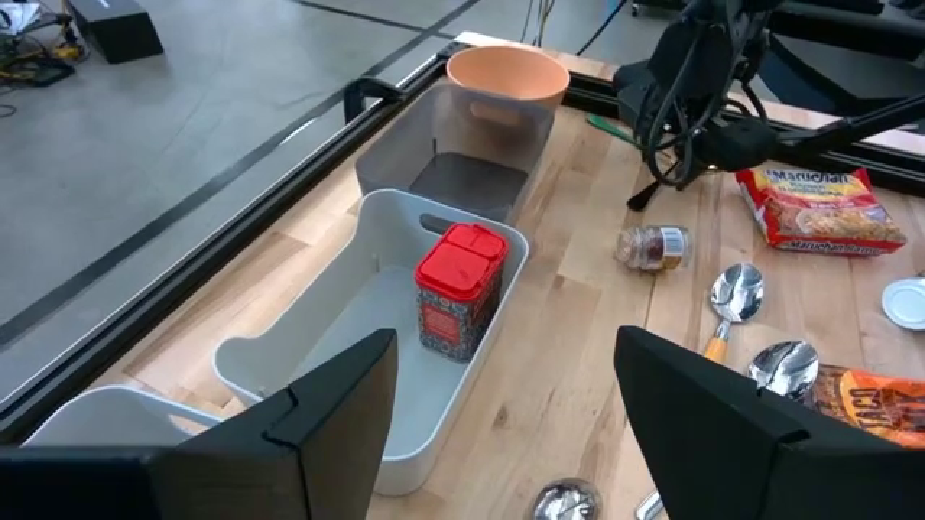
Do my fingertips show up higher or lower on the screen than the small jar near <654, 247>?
Lower
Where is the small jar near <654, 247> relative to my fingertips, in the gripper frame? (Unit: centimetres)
Right: 16 centimetres / down: 8 centimetres / forward: 31 centimetres
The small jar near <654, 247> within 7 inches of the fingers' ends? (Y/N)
N
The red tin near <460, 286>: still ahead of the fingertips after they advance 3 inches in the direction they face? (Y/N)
Y
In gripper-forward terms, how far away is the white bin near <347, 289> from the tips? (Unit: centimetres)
26 centimetres
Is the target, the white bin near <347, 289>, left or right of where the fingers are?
Left
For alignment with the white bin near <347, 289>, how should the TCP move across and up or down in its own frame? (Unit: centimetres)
Left: 11 centimetres / down: 10 centimetres
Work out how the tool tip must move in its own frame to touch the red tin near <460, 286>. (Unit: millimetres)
Left: 15 millimetres / down: 62 millimetres / forward: 185 millimetres
